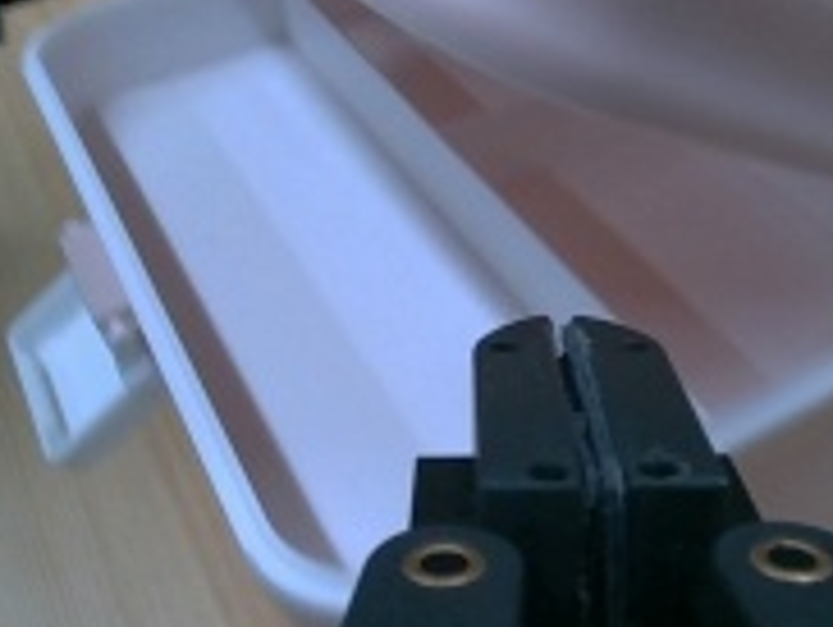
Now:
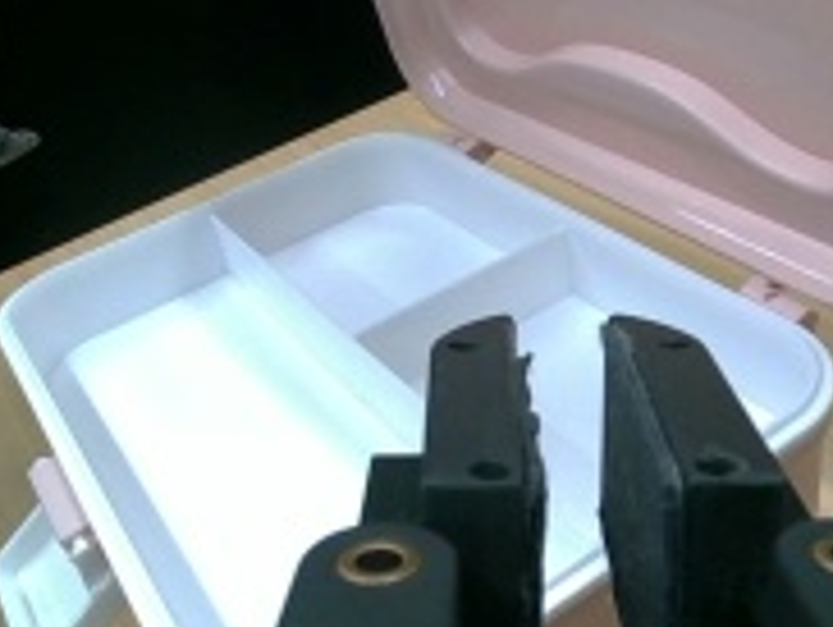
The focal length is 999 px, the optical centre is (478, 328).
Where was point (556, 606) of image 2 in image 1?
hidden
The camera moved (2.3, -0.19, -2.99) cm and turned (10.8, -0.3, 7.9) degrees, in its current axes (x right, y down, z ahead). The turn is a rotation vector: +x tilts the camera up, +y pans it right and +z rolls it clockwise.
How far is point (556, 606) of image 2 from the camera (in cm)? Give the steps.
Match in image 1: hidden, so can't triangulate
Estimated depth: about 18.3 cm
